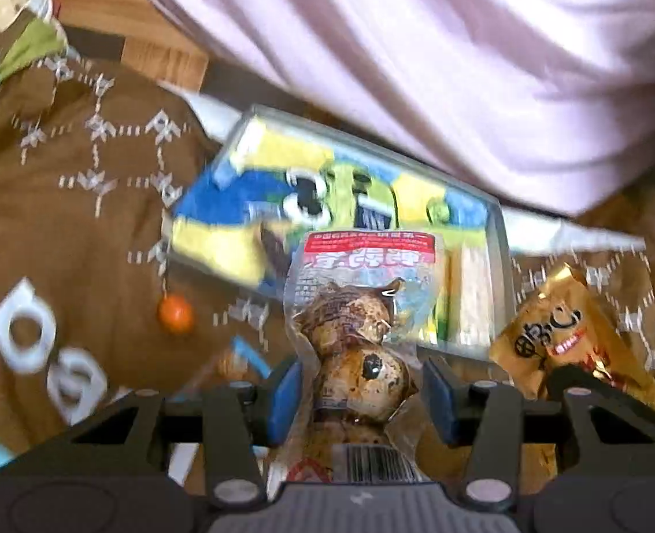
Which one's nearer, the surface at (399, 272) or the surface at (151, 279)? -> the surface at (399, 272)
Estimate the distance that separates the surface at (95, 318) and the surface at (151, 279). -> 7.0 centimetres
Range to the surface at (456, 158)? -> 52.0 centimetres
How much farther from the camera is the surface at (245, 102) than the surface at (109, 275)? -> 21.3 centimetres
